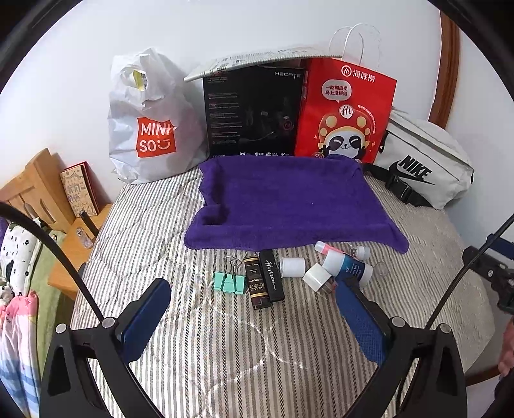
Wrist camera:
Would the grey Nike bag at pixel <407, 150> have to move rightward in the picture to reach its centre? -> No.
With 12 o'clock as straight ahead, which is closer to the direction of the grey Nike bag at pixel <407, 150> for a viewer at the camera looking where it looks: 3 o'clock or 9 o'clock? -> 3 o'clock.
